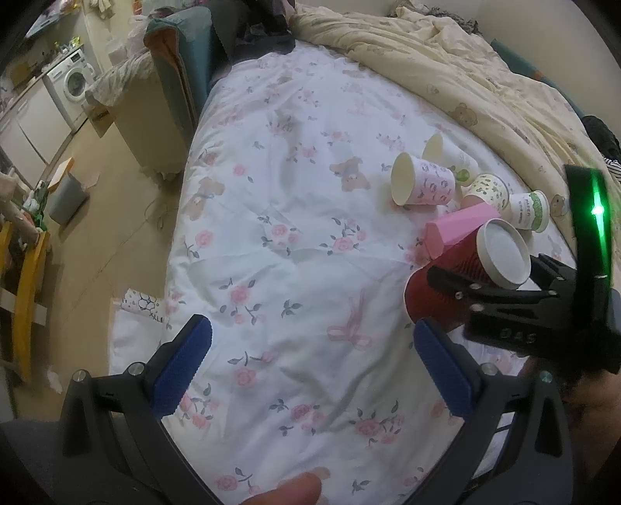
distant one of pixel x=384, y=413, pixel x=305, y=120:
pixel x=305, y=120
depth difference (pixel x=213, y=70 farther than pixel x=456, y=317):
0.207 meters
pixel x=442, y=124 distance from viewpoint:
0.409 meters
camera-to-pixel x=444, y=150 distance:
0.287 meters
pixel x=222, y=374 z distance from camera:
0.183 meters
